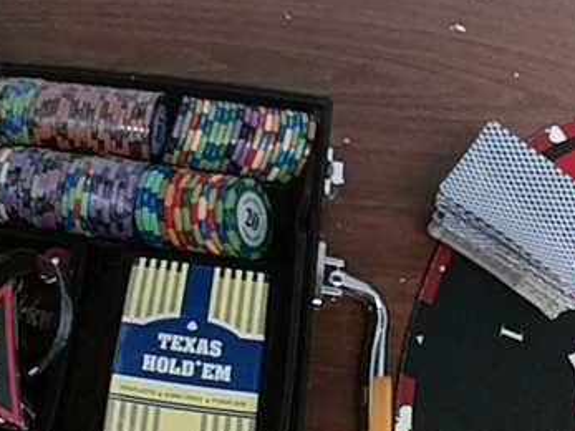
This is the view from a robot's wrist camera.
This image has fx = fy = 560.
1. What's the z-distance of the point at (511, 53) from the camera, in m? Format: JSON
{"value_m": 0.377}
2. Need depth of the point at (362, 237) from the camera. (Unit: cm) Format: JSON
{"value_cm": 29.9}
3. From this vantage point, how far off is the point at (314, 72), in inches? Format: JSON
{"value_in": 13.9}
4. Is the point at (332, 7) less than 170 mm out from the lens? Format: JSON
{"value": false}
